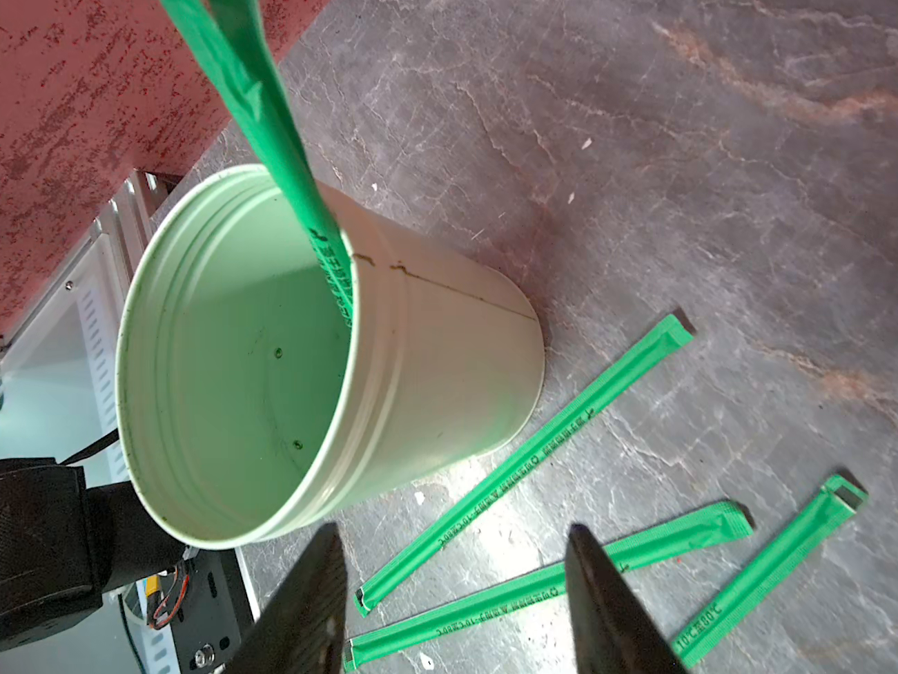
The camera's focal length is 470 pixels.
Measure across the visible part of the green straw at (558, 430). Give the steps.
True size ≈ 23.8 cm
Endpoints: (355, 603), (682, 325)
Apparent size = √((682 - 355)² + (603 - 325)²) = 429 px
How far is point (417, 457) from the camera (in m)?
0.156
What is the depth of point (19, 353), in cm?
51.9
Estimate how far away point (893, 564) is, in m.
0.177
